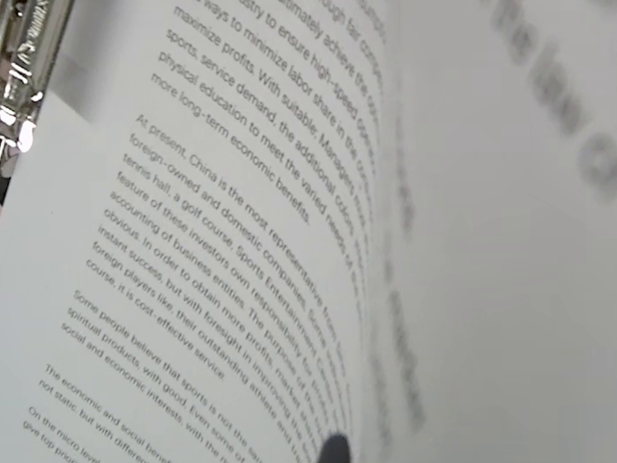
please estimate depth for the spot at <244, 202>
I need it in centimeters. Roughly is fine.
Somewhere near 16 cm.
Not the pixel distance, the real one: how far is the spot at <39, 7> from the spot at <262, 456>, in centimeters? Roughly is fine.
Somewhere around 13 cm.
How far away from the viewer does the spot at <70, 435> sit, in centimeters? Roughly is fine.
The camera is 21 cm from the spot at <70, 435>.
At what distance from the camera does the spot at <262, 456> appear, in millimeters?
The camera is 187 mm from the spot at <262, 456>.
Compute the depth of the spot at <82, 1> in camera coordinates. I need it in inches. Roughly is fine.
The camera is 6 in from the spot at <82, 1>.
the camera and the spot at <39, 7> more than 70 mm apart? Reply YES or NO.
YES
